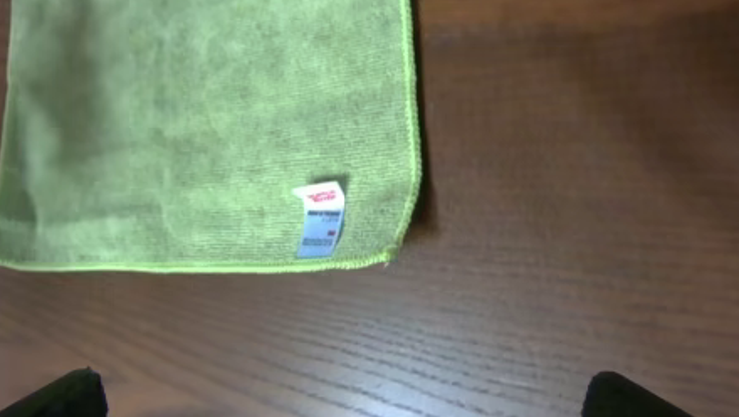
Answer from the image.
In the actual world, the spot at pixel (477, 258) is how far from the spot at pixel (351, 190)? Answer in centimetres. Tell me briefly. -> Around 6.2 centimeters, point to point.
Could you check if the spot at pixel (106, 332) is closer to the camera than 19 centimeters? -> No.
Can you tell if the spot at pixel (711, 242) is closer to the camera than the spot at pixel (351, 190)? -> Yes.
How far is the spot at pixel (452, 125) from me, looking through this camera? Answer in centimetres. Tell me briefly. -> Looks like 22.4 centimeters.
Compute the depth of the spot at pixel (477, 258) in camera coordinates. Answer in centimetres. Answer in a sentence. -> The camera is 21.7 centimeters from the spot at pixel (477, 258).
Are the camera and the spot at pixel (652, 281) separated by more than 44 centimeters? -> No.
